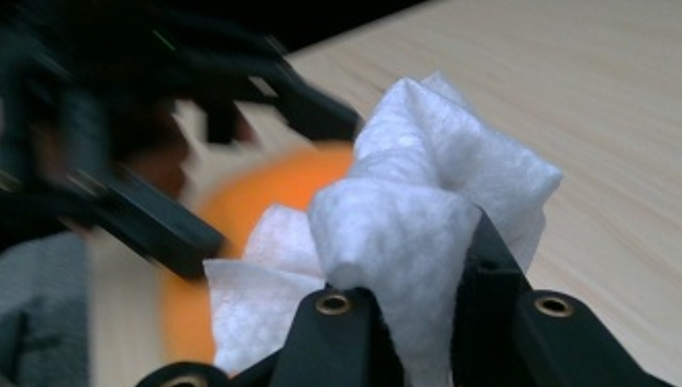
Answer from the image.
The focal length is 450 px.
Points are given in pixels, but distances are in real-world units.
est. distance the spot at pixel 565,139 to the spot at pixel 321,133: 18.3cm
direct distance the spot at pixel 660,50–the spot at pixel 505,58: 12.5cm
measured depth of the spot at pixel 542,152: 28.8cm
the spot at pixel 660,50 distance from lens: 35.6cm
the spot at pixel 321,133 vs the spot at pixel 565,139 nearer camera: The spot at pixel 321,133
